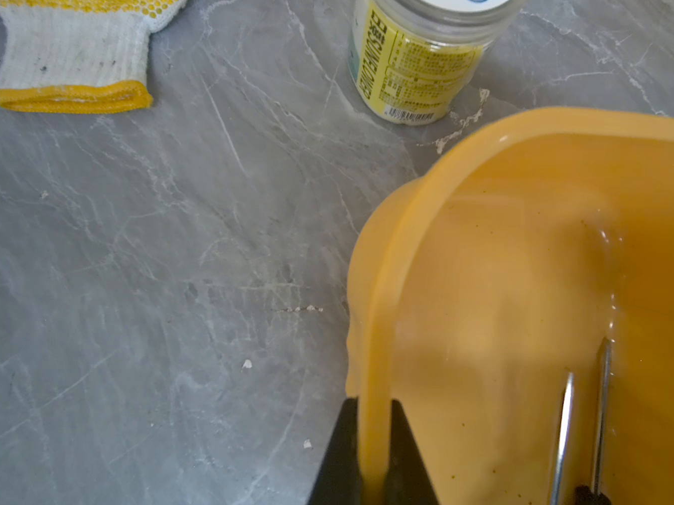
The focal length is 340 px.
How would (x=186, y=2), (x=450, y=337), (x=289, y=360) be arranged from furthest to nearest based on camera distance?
(x=186, y=2) > (x=289, y=360) > (x=450, y=337)

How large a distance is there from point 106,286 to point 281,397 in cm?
10.4

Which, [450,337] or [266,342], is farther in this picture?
[266,342]

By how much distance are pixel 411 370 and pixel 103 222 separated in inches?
6.79

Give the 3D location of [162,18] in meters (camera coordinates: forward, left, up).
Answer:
(0.197, 0.100, 0.128)

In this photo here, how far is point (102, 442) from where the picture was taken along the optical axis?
0.174m

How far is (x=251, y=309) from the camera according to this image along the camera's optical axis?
0.186m

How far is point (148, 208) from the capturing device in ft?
0.622

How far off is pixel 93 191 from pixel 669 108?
0.386 metres

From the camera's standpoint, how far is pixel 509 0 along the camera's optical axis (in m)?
0.130

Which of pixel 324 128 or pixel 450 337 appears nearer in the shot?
pixel 450 337

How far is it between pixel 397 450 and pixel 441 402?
0.320 ft

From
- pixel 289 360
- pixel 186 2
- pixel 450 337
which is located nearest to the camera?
pixel 450 337

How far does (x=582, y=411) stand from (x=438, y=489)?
0.087 meters

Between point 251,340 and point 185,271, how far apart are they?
49mm

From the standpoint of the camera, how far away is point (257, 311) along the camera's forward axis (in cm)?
18.6

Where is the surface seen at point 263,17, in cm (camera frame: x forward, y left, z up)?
(21.1, 4.6, 14.1)

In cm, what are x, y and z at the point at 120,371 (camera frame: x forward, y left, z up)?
(17.8, 10.4, -5.4)

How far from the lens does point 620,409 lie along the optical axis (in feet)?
0.559

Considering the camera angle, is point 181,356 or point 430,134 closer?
point 181,356

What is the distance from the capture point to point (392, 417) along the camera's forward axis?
0.286 feet

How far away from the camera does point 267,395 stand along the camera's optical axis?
181 millimetres

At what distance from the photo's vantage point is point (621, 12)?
9.24 inches
